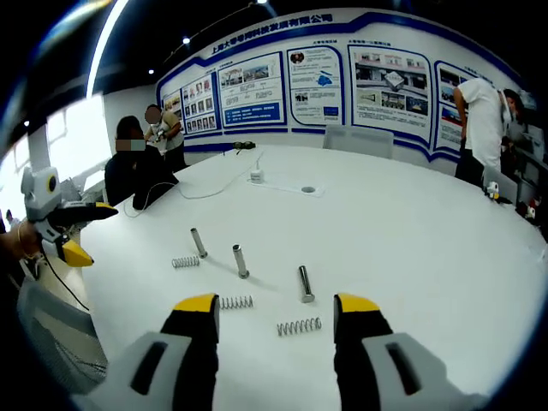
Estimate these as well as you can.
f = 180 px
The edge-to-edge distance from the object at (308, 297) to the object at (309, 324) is 1.1 inches.
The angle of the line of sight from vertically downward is 61 deg.
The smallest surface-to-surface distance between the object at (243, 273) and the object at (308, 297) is 2.9 inches.
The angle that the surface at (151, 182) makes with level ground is 70 deg.
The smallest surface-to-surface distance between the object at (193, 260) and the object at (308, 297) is 6.6 inches.
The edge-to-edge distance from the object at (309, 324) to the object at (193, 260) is 6.8 inches.
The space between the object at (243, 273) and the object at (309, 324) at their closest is 3.7 inches.
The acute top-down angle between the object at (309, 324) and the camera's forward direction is 89 deg.
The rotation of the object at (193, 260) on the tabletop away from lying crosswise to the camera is 13 deg.
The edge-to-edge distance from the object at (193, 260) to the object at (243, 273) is 3.2 inches.
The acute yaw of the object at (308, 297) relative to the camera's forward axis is 3 deg.
